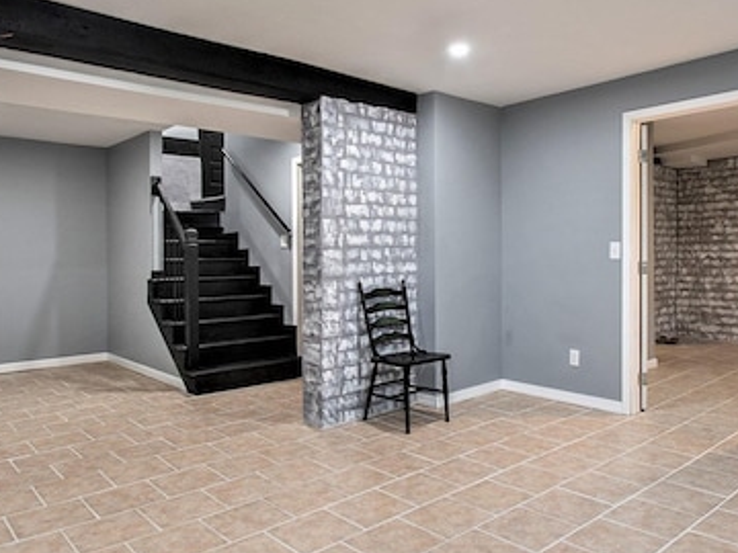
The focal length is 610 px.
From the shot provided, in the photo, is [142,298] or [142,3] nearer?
[142,3]

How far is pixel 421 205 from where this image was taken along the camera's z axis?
4643 mm

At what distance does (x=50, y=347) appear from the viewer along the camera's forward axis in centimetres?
658

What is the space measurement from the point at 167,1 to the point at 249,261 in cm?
419

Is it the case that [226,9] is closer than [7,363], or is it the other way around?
[226,9]

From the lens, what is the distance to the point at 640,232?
4.36 metres

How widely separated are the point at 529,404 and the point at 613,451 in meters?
1.08

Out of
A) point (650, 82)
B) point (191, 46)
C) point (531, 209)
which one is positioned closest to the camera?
point (191, 46)

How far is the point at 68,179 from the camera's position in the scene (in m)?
6.58

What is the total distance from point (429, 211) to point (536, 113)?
1213 mm

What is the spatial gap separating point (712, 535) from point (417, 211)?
2.84 m

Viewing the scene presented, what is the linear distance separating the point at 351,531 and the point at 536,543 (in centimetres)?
77

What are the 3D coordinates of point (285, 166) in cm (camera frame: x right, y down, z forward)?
(-85, -115, 622)

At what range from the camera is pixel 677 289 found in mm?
7896

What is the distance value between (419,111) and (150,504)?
319 cm

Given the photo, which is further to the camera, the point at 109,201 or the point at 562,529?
the point at 109,201

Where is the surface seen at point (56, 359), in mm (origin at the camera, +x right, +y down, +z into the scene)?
(-3269, 842, 6612)

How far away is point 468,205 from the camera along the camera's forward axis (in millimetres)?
4788

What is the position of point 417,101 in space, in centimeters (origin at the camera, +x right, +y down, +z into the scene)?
(38, -138, 462)

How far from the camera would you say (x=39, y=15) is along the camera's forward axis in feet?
9.28

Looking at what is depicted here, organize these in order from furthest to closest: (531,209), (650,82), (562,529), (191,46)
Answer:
(531,209) → (650,82) → (191,46) → (562,529)

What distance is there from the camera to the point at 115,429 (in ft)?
14.2

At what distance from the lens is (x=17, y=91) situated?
382cm
